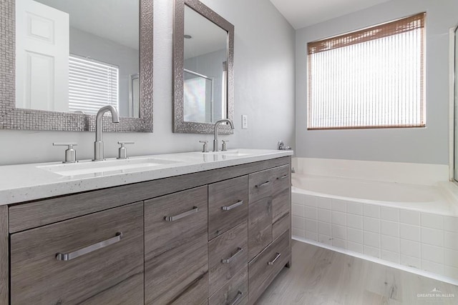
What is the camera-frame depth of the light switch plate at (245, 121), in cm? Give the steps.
Edge pixels: (244, 114), (244, 129)
Physical span across the line of sight ≈ 12.5 cm
Span in the image = 129 − 114 = 15 px
Focal length ≈ 230 px
Depth = focal length × physical span / span in the image = 230 × 12.5 / 15 = 191.7 cm
